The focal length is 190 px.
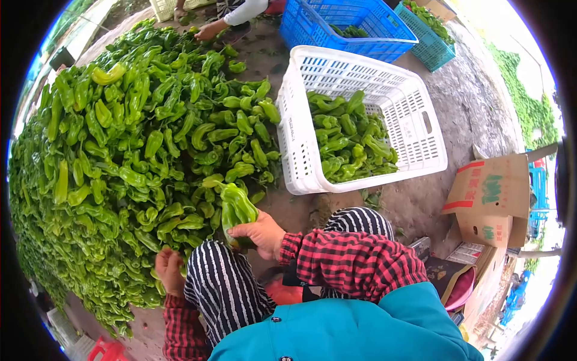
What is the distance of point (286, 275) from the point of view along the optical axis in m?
0.316

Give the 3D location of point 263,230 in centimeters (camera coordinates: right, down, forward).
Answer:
(-4.1, 7.9, 29.6)

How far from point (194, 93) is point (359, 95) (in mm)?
615

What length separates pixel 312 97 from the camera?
68.5 centimetres

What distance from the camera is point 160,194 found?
1.817 ft

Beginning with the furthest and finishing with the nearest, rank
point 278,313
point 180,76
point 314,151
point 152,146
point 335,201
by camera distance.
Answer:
point 335,201
point 180,76
point 152,146
point 314,151
point 278,313

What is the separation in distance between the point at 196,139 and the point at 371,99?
0.800 m

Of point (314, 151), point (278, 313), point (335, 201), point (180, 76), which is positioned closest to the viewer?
point (278, 313)

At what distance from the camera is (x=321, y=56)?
18.15 inches

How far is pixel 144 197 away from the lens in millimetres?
501

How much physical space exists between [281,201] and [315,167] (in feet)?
1.126

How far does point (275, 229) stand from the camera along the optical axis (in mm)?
300

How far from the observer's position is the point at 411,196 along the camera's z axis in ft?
2.722

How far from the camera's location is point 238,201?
31.0cm

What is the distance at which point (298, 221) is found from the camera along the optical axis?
718 millimetres

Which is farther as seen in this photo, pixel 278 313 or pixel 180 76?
pixel 180 76

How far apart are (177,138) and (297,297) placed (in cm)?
66.0

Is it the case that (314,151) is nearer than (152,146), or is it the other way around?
(314,151)

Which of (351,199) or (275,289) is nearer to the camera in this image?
(275,289)

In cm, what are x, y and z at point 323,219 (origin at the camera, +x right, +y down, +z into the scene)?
(13.0, 14.2, 67.4)

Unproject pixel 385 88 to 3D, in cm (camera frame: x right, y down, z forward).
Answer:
(43.7, -41.7, 66.8)

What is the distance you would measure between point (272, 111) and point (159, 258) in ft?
1.986

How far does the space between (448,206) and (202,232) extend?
1.400 metres
